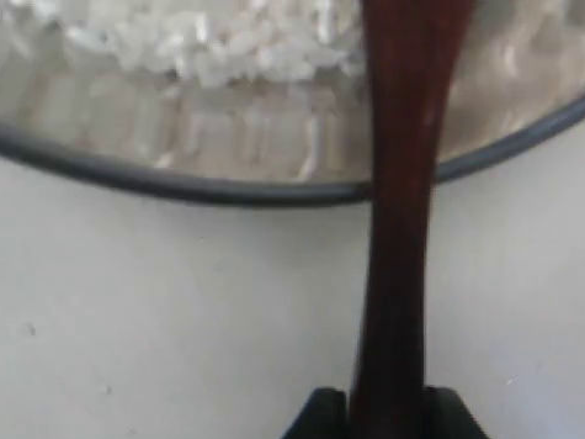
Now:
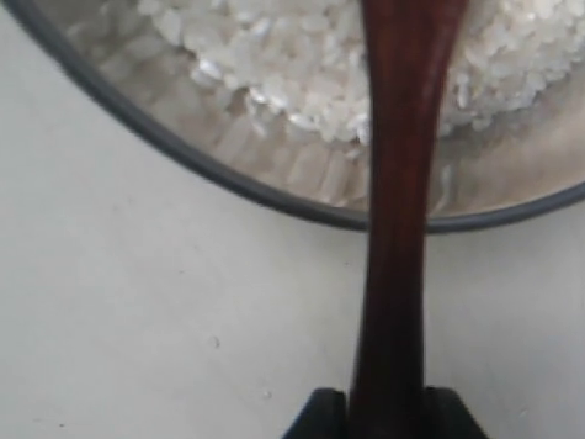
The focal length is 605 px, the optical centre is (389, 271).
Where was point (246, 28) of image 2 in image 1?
out of view
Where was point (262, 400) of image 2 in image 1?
[101, 398]
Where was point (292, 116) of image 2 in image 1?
[71, 31]
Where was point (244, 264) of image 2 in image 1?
[61, 236]
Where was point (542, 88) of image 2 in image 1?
hidden
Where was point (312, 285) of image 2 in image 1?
[157, 263]
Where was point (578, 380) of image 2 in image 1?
[469, 366]
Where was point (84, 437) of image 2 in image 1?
out of view
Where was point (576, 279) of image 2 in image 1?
[471, 260]
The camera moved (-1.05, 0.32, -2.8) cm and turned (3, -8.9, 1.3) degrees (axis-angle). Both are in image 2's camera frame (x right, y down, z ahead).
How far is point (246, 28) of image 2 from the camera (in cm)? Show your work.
Same point in image 1: out of view, so can't triangulate
Depth: about 10.1 cm
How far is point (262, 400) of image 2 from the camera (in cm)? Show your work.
Same point in image 1: (101, 398)
Lens distortion: small
Without the rotation = (101, 398) rotated by (-3, 8.9, -1.3) degrees = (210, 428)
Parallax in x = 210 - 262 = -52 px
Pixels from centre = 210 - 389 = -179 px
Depth = (focal length * move right - pixels from centre * move ahead) / parallax = (605 * (-1.05) - (-179) * (-2.8)) / (-52) = (-635.25 - 501.2) / (-52) = -1136.45 / (-52) = 21.9 cm
